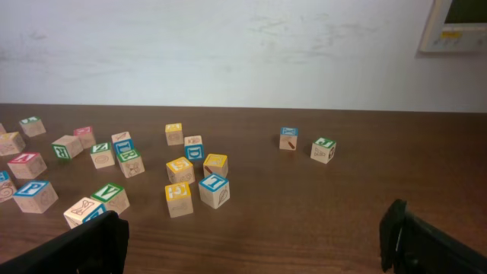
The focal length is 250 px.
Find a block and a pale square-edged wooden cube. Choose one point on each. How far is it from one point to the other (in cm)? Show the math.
Block: pixel (36, 196), depth ≈ 31.8 cm
Pale square-edged wooden cube: pixel (178, 192), depth ≈ 31.6 cm
Offset in the image plane ≈ 18.7 cm
Depth offset = 31.8 - 31.6 = 0.2 cm
Total distance = √(offset in the image plane² + depth offset²) = √(18.7² + 0.2²) = 18.7 cm
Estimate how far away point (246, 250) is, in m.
0.278
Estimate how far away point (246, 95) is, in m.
0.617
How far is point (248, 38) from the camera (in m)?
0.548
